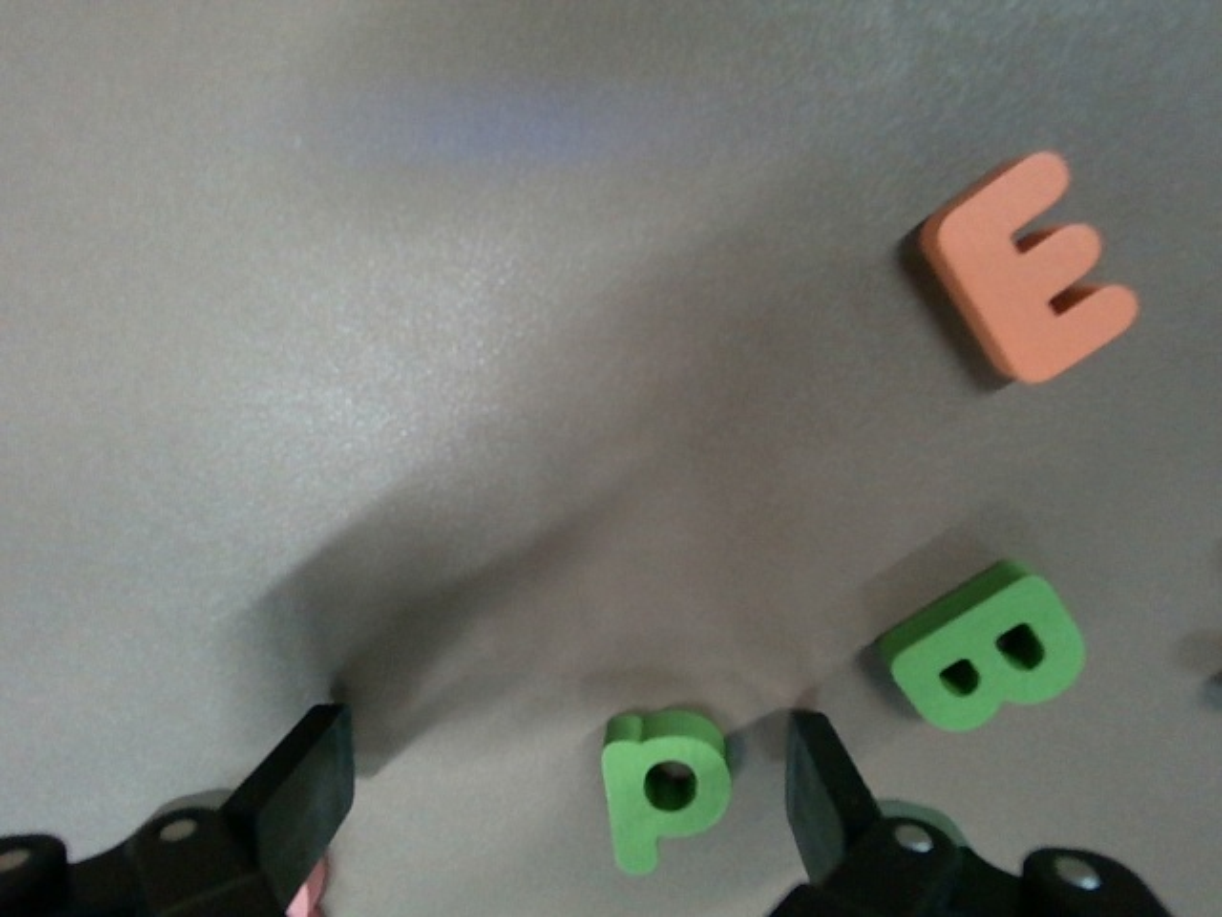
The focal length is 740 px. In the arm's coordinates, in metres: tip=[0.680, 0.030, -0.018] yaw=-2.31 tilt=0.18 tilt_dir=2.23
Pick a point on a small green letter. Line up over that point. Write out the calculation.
Small green letter: at (663, 759)
Where the gripper would land: (570, 746)
Offset right in the image ≈ 0.020 m
Offset up in the image ≈ 0.011 m
Image right, in the arm's axes = (cos(yaw), sin(yaw)) = (cos(-2.31), sin(-2.31)) = (-0.674, -0.739)
Image up, in the arm's axes = (-sin(yaw), cos(yaw)) = (0.739, -0.674)
Move = offset right * image right + offset up * image up = 0.020 * (-0.674, -0.739) + 0.011 * (0.739, -0.674) = (-0.005, -0.022) m
New position = tip + move = (0.680, 0.030) + (-0.005, -0.022) = (0.675, 0.008) m
Distance to move = sqrt((-0.005)^2 + (-0.022)^2) = 0.023 m
Lined up to begin with (within 0.02 m)? 0.023 >= 0.02, so no
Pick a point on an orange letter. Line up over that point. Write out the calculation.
Orange letter: at (1037, 323)
Where the gripper would land: (570, 746)
Offset right in the image ≈ 0.079 m
Offset up in the image ≈ 0.093 m
Image right, in the arm's axes = (cos(yaw), sin(yaw)) = (cos(-2.31), sin(-2.31)) = (-0.674, -0.739)
Image up, in the arm's axes = (-sin(yaw), cos(yaw)) = (0.739, -0.674)
Move = offset right * image right + offset up * image up = 0.079 * (-0.674, -0.739) + 0.093 * (0.739, -0.674) = (0.015, -0.121) m
New position = tip + move = (0.680, 0.030) + (0.015, -0.121) = (0.695, -0.091) m
Distance to move = sqrt(0.015^2 + (-0.121)^2) = 0.122 m
Lined up to begin with (within 0.02 m)? 0.122 >= 0.02, so no
